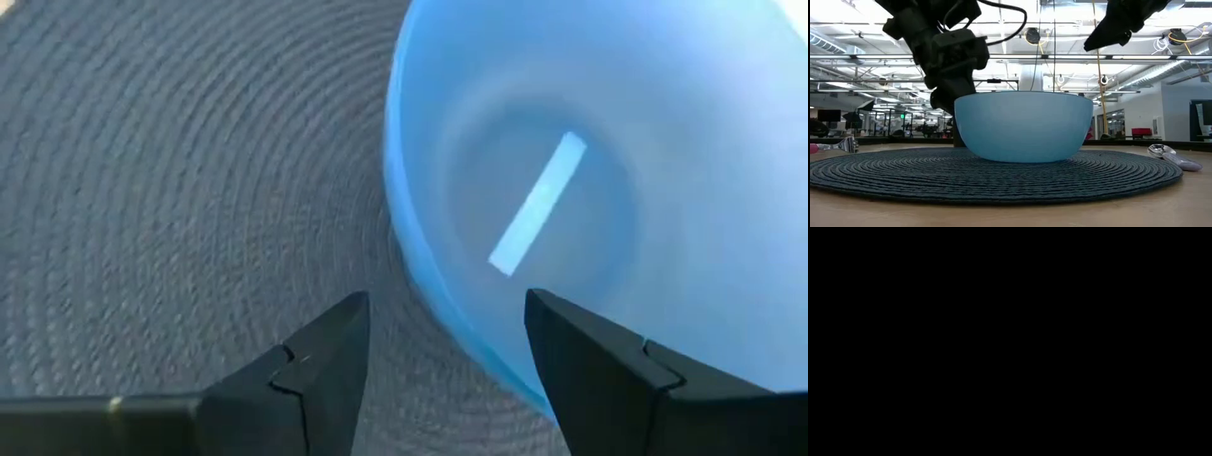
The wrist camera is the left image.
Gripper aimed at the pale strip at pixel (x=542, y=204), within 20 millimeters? no
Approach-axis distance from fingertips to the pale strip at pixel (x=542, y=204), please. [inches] 2.9
